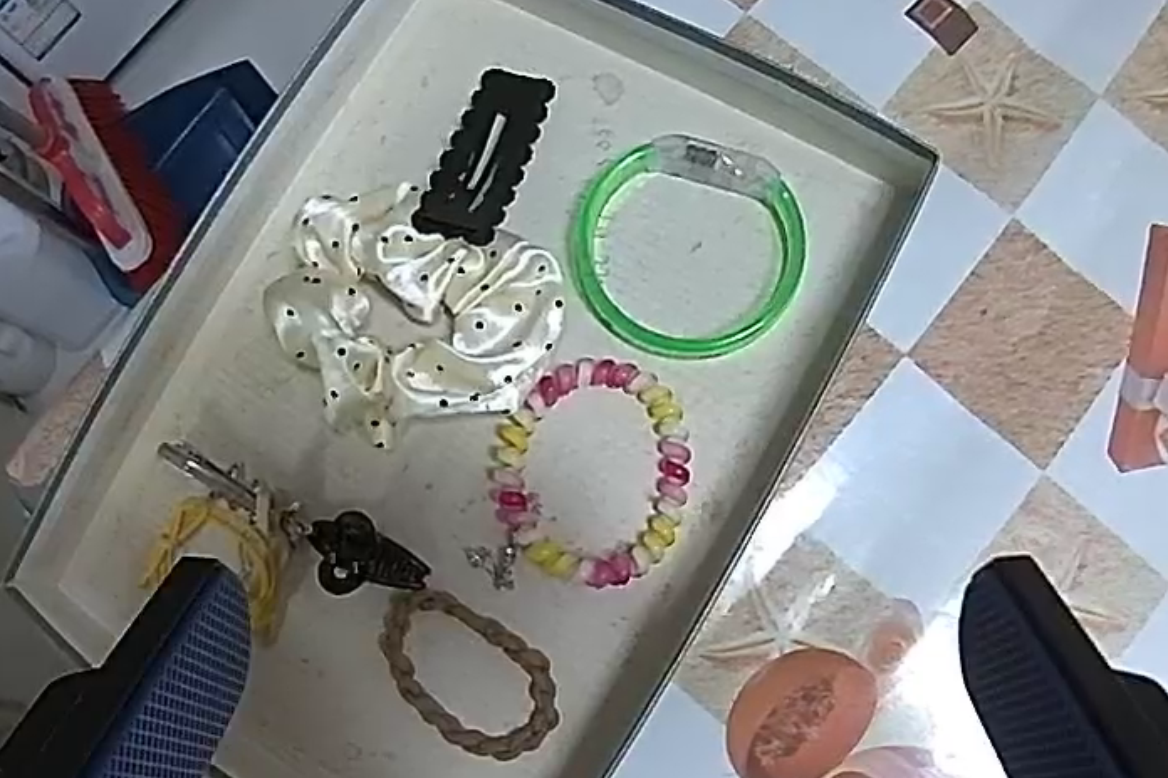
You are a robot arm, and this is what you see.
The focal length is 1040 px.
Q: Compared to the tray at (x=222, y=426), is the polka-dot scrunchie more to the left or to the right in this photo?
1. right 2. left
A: 1
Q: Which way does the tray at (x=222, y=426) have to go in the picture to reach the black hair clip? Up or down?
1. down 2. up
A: 2
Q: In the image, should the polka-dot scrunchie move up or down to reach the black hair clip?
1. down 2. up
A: 2
